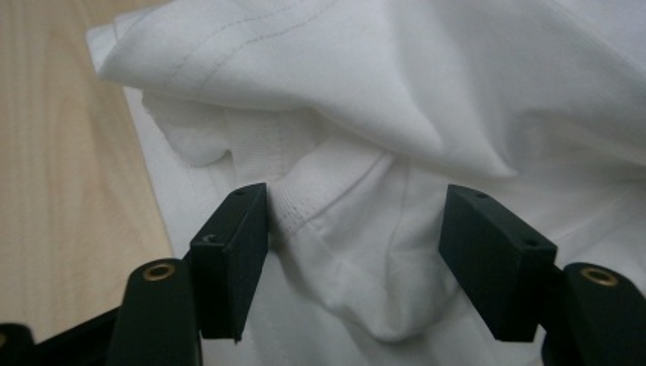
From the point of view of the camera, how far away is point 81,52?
0.465 ft

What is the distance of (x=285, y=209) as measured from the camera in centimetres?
8.6

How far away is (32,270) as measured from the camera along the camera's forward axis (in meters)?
0.103

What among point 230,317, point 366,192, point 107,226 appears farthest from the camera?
point 107,226

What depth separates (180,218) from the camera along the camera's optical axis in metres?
0.096

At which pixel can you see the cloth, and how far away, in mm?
(381, 98), 84 mm

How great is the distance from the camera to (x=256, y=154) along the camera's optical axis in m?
0.091

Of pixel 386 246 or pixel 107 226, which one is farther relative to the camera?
pixel 107 226

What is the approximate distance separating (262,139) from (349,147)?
2.4 centimetres

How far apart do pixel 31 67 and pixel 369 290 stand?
0.532 feet

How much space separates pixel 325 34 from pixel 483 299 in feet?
0.243

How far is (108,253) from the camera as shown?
0.106 meters

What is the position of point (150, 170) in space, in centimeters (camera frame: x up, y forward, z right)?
(0.4, 11.3, -5.9)

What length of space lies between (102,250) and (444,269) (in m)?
0.104

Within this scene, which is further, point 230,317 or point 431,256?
point 431,256

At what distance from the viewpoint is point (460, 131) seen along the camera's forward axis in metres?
0.088

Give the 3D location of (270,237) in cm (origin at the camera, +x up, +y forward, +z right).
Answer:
(-1.5, 8.9, -1.4)

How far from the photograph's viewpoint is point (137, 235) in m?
0.108
